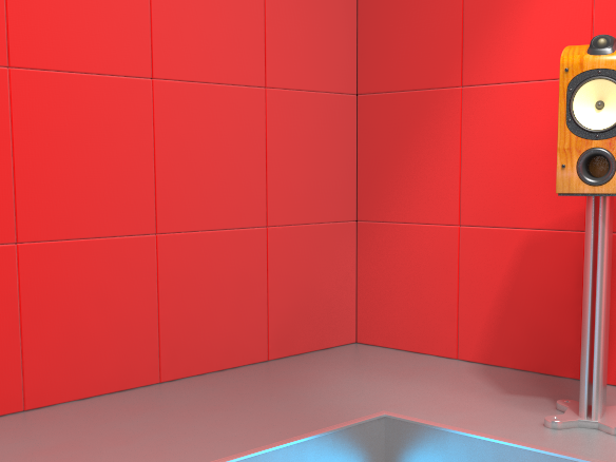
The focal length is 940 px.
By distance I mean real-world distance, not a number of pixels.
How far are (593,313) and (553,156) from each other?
74 cm

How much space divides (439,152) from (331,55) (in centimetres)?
57

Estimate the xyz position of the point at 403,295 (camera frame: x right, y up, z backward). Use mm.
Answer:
(372, -253, -3638)

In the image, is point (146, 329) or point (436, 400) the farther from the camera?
point (146, 329)

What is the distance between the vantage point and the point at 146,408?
278cm

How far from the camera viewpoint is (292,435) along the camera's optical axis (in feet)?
8.18

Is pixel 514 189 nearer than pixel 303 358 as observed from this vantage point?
Yes

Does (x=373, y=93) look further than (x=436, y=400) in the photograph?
Yes

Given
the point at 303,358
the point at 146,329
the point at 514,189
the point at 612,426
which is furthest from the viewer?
the point at 303,358

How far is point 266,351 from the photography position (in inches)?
136

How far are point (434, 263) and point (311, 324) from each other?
529 millimetres

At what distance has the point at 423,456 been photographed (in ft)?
8.56

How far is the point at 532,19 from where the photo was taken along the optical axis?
10.5 ft

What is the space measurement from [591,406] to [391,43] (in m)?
1.63

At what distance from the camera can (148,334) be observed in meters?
3.06

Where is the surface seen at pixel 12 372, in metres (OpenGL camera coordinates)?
(-0.87, -0.42, -2.72)

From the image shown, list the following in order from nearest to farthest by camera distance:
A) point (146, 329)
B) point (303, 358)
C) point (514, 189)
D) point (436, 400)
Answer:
point (436, 400) → point (146, 329) → point (514, 189) → point (303, 358)

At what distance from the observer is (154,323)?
10.1 ft

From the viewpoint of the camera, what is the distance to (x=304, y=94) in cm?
354

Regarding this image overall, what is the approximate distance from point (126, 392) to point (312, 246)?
3.24 ft

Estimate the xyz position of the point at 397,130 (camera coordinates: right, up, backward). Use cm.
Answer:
(34, 38, -362)

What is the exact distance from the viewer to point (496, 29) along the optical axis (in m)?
3.30

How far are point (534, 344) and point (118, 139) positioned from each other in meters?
1.57
